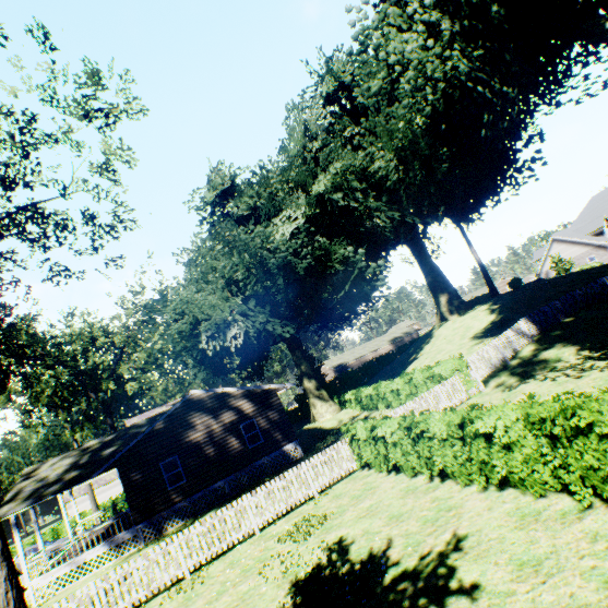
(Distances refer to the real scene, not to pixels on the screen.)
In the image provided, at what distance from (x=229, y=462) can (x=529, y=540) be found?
18.5 m

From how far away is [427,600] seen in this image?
19.0 feet

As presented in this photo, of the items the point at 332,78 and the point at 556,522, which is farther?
the point at 332,78

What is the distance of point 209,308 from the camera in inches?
1078

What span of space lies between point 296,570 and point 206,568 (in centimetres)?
447

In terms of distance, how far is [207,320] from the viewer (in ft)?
92.5

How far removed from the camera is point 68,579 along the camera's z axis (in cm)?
1918

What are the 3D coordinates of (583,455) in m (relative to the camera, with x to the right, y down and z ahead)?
(4.79, 2.61, 5.97)

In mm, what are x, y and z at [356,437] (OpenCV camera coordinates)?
(2011, 5154, 13447)

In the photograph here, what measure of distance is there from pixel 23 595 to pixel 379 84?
2340 cm

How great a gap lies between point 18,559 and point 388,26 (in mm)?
44180

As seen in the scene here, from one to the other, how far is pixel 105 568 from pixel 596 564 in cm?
2160

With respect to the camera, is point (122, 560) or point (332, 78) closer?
point (122, 560)

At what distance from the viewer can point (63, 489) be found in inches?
714

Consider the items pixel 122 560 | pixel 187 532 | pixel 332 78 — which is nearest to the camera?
pixel 187 532

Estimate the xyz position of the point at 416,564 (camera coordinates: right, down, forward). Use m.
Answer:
(2.20, 5.13, 6.81)

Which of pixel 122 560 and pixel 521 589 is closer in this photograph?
pixel 521 589

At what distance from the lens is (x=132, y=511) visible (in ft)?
62.8

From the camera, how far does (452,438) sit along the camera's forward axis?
894cm

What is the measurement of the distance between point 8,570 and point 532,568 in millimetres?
15101

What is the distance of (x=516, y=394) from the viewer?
14.7 metres

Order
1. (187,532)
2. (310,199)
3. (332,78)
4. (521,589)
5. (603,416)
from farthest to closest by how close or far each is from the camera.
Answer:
(332,78) > (310,199) > (187,532) > (603,416) > (521,589)

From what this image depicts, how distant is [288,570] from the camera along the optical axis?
29.2ft
